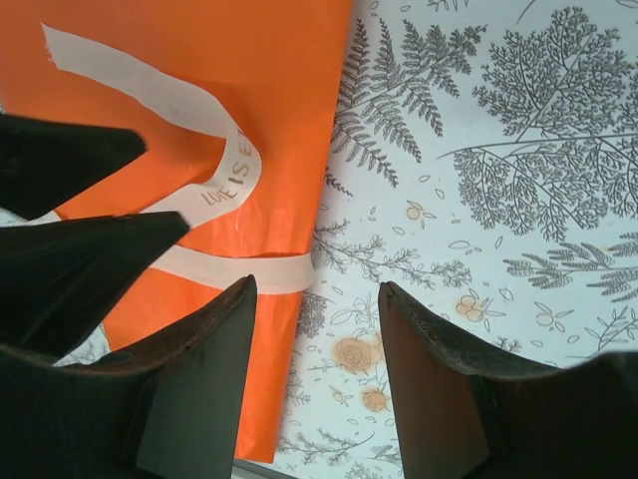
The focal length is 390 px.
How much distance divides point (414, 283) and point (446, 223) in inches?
1.75

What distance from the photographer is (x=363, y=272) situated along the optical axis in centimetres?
25.8

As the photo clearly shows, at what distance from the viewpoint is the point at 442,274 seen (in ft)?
0.773

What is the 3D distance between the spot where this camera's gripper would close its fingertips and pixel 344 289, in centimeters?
12.1

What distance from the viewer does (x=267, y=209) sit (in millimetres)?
230

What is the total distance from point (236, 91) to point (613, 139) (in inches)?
7.29

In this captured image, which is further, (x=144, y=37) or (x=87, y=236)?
(x=144, y=37)

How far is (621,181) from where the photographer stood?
0.603ft

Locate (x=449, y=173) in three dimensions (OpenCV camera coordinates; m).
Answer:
(0.071, -0.036, 0.216)

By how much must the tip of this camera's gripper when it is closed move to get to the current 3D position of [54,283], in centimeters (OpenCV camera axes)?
(-10.2, -0.1, 0.2)

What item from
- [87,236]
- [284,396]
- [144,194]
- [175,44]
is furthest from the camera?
[284,396]

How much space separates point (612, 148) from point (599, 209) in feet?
0.096

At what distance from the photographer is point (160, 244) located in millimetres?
179

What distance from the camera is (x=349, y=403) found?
0.299m

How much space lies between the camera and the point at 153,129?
0.240 meters

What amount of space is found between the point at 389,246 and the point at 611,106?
0.130 metres

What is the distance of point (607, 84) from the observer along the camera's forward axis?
0.574 ft

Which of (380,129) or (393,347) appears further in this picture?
(380,129)

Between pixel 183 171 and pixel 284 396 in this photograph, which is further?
pixel 284 396

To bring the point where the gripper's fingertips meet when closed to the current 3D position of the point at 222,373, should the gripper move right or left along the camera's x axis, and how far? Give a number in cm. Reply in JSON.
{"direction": "left", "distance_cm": 2.3}

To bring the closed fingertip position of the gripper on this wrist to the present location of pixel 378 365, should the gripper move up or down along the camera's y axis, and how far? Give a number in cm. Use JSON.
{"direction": "down", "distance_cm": 7.1}

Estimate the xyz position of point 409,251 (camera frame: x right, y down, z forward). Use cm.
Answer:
(5.4, 0.9, 24.0)

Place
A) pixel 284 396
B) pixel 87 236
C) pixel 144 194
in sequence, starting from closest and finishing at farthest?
pixel 87 236
pixel 144 194
pixel 284 396

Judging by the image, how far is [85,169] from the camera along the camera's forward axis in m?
0.202

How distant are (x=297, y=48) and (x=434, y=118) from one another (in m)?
0.080

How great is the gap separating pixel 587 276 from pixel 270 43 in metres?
0.202

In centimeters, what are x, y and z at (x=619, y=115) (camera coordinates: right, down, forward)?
(13.6, -5.6, 17.6)
